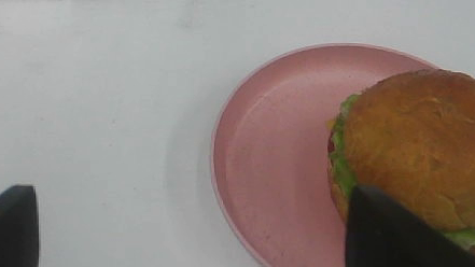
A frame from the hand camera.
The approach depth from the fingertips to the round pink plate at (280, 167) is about 0.245 m.
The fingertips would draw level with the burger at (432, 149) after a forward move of 0.159 m.
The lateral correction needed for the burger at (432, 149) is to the right.
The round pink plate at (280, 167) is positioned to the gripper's right.
